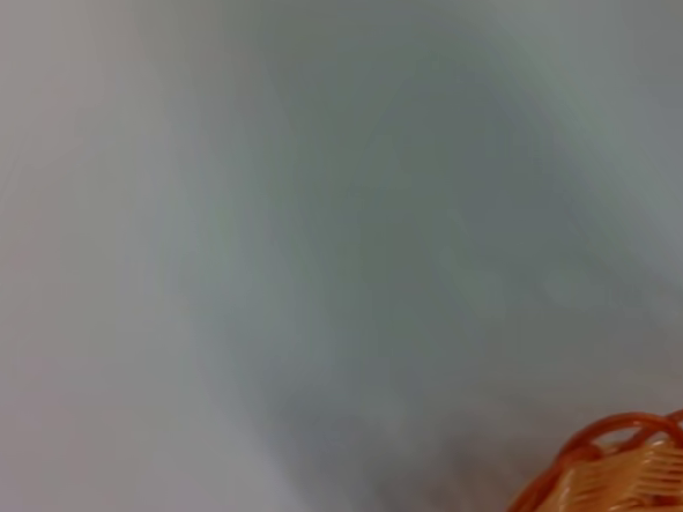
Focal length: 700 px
From the camera, how far is pixel [472, 155]? [mm]
Answer: 253 mm
what depth is pixel [661, 88] at
[mm]
Answer: 283 mm
For this image, determine the depth of pixel [303, 73]. [mm]
Answer: 248 mm
Pixel [491, 284] — depth? [mm]
Answer: 239 mm
nearer the camera? pixel [45, 406] or pixel [346, 111]
Answer: pixel [45, 406]
Depth of pixel [1, 363] from the viewer? [mm]
Answer: 196 mm
